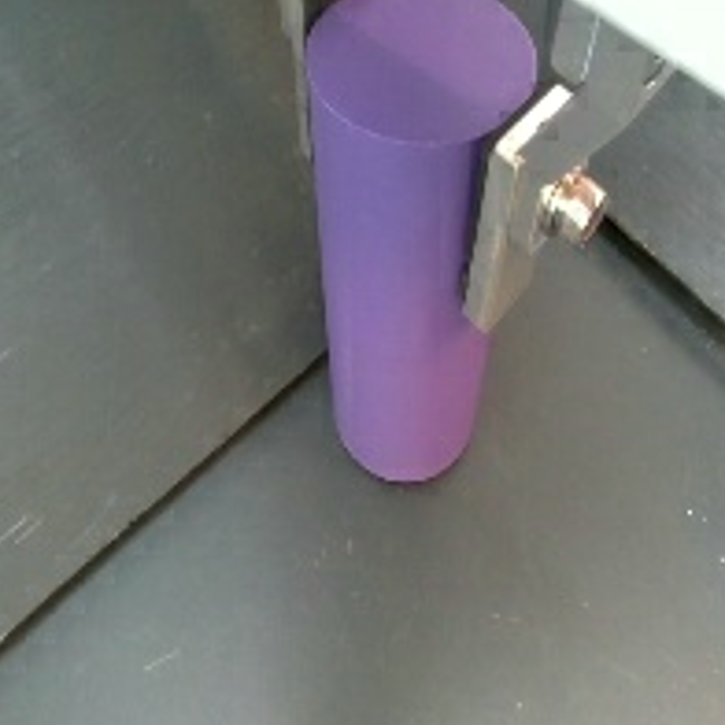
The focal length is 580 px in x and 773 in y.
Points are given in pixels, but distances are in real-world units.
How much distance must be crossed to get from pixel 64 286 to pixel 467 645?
0.138 metres

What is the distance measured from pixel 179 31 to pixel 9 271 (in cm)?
6.9

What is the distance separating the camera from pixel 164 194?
0.169 metres

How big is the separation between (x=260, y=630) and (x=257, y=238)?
0.090 metres

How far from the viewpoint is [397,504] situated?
190 millimetres

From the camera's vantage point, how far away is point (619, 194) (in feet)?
0.750

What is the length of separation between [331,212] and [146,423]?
79 millimetres

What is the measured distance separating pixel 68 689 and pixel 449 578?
0.364 feet

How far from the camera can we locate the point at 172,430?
0.585 ft

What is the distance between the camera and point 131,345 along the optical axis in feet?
0.556

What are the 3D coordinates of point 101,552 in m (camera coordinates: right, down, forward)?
(-0.079, 0.043, 0.179)

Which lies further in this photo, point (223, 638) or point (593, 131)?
point (223, 638)

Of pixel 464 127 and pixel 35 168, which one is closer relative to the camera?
pixel 464 127

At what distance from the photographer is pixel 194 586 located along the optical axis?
0.177 metres

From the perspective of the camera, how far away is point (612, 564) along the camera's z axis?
7.24 inches

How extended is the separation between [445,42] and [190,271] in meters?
0.091

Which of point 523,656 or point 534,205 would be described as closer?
point 534,205

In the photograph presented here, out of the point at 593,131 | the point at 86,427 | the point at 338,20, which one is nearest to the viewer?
the point at 593,131

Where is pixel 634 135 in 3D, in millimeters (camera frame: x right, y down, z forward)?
(109, -68, 226)

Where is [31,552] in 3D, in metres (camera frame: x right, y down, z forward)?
(-0.091, 0.039, 0.162)

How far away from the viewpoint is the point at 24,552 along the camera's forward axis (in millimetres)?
161

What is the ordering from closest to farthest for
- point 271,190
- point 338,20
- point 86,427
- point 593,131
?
point 593,131, point 338,20, point 86,427, point 271,190

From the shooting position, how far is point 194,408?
0.594ft
